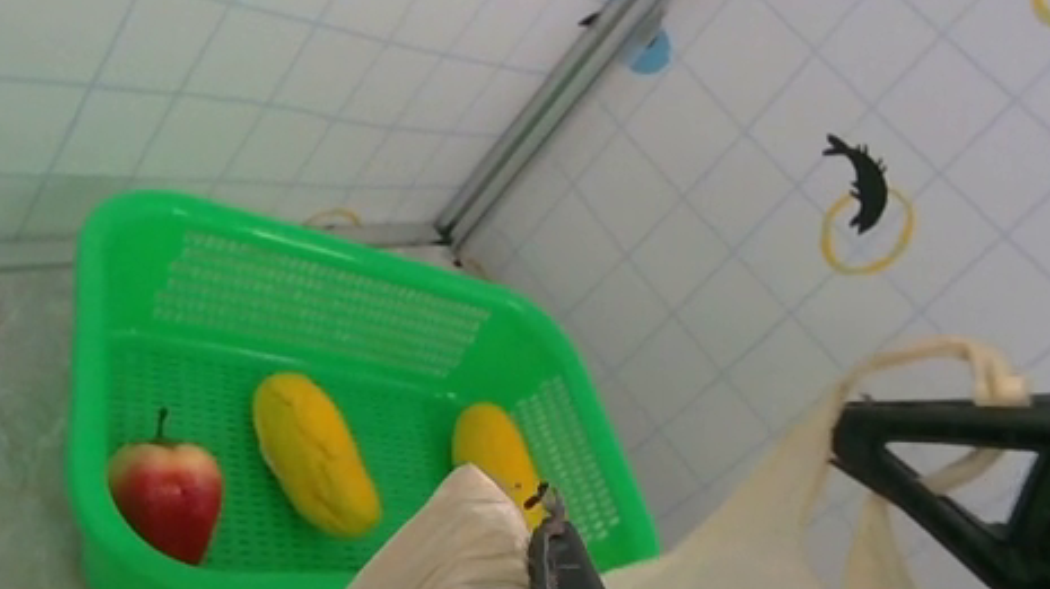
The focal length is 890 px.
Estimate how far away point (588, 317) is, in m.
0.885
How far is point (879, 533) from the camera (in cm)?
28.0
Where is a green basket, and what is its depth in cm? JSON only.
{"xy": [206, 296], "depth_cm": 58.1}
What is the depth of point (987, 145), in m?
0.670
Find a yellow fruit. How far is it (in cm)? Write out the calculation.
Pixel: (305, 443)
Edges: (277, 475), (352, 438)
Span in pixels = √((352 - 277)² + (475 - 438)²) = 84 px
Physical span ≈ 5.0 cm
Distance = focal length · physical span / span in pixels = 890 · 5.0 / 84 = 53.0 cm
